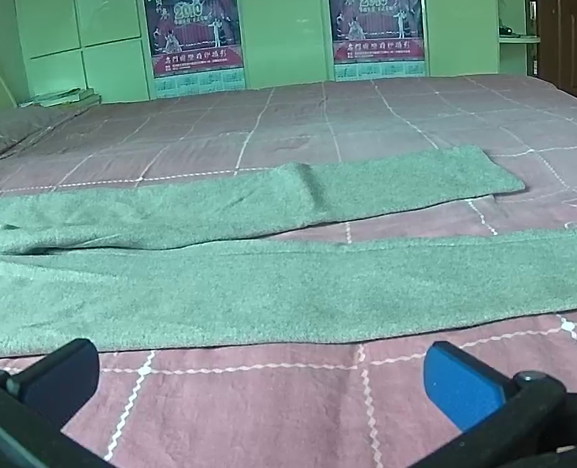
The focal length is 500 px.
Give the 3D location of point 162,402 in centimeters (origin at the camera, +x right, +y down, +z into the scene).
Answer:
(-7.8, 10.5, 29.5)

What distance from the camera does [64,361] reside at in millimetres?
108

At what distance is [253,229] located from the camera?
21.28 inches

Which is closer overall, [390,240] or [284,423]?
[284,423]

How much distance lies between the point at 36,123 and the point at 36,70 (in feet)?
2.768

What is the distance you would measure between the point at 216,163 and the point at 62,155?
15.76 inches

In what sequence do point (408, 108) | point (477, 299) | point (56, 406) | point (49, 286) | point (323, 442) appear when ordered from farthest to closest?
point (408, 108)
point (49, 286)
point (477, 299)
point (323, 442)
point (56, 406)

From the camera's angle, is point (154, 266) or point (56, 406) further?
point (154, 266)

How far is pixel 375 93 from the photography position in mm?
1230

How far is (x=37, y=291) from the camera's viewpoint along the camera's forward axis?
1.450 ft

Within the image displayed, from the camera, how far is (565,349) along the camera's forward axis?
28.7 cm

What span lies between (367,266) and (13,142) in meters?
1.093

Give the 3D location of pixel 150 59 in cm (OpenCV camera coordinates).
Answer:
(-57.1, -73.0, 195.8)

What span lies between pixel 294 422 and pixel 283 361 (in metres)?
0.058

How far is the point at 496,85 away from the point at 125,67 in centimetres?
147.7

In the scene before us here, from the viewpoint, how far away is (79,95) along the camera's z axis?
6.085ft

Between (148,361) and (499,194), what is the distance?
44.5cm

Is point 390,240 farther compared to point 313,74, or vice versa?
point 313,74

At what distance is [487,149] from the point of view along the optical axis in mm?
732

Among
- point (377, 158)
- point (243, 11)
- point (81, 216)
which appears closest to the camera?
point (81, 216)

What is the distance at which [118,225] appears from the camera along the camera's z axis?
57.2cm

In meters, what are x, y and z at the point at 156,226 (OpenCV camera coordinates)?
(-0.151, -0.008, 0.563)

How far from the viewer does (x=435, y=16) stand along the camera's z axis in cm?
189.3
